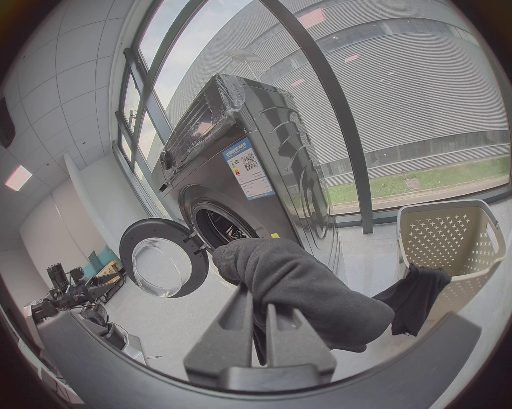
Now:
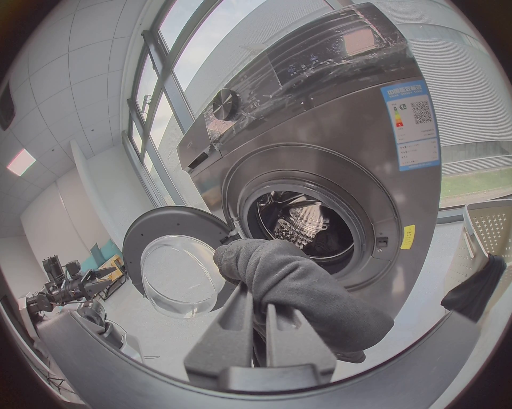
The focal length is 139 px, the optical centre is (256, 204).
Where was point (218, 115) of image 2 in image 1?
[163, 166]
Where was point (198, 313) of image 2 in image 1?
[169, 295]
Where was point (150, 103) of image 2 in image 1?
[135, 117]
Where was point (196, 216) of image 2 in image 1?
[166, 224]
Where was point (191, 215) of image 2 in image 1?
[162, 223]
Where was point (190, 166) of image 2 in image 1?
[160, 190]
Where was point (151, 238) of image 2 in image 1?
[137, 241]
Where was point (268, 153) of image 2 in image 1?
[192, 188]
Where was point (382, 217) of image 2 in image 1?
[258, 227]
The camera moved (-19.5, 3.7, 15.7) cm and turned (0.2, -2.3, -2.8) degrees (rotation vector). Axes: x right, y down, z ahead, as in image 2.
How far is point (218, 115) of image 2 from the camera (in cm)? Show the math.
In image 1: (163, 166)
Lens distortion: too large to triangulate
Depth ≈ 23.0 cm
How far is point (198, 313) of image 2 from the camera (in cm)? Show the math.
In image 1: (169, 295)
Lens distortion: too large to triangulate
Depth ≈ 36.1 cm
